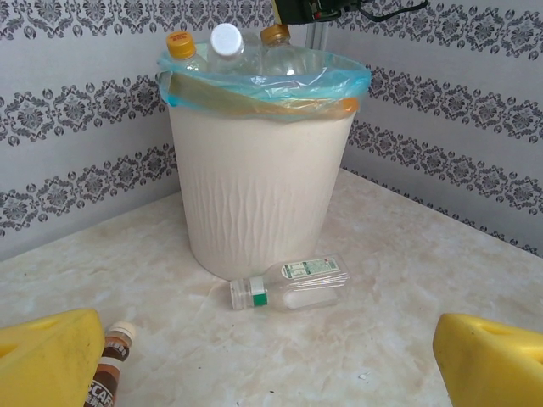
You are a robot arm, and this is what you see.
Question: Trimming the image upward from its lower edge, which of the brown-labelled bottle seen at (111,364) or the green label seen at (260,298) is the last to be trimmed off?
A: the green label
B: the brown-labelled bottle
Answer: A: the green label

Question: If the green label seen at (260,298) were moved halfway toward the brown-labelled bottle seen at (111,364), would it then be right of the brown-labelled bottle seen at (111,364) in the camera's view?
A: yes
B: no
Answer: A: yes

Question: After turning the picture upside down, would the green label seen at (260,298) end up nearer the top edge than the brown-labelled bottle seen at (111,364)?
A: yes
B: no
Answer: B: no

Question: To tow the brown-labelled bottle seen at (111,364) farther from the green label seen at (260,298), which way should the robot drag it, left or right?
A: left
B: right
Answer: A: left

